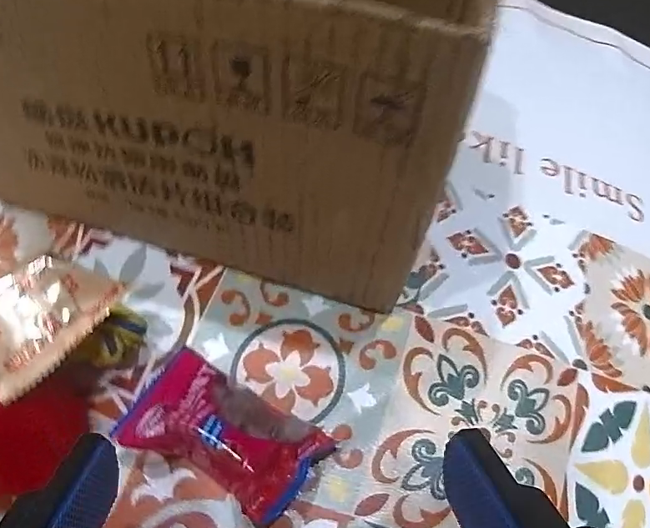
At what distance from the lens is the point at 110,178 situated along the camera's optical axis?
0.677 feet

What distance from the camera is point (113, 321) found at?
191 millimetres

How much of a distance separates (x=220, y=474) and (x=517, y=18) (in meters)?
0.449

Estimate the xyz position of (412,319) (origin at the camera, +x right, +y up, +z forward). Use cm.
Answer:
(4.2, -2.6, 24.1)

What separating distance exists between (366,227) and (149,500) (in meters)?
0.140

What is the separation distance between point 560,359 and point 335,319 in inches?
4.53

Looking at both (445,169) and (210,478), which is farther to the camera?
(210,478)

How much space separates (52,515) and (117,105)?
138 mm

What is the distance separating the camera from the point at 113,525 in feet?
0.586

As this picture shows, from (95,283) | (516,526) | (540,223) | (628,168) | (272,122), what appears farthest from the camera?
(628,168)

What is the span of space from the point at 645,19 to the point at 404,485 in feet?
1.799

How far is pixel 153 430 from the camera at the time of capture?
0.574ft

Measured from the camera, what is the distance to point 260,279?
0.809 ft

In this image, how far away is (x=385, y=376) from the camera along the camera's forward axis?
0.224m

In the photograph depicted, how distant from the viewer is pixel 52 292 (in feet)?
0.558

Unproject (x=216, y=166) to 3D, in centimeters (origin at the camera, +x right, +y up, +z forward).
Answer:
(-3.9, 3.5, 18.0)

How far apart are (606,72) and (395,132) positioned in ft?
1.193

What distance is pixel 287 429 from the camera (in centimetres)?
19.3

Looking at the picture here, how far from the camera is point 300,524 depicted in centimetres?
18.7

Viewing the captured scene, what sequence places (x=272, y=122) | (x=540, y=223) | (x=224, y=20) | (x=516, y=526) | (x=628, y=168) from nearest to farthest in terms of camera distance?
1. (x=516, y=526)
2. (x=224, y=20)
3. (x=272, y=122)
4. (x=540, y=223)
5. (x=628, y=168)

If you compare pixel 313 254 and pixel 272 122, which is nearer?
pixel 272 122

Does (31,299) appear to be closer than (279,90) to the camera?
No

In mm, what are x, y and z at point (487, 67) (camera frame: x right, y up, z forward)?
(127, 152, 363)
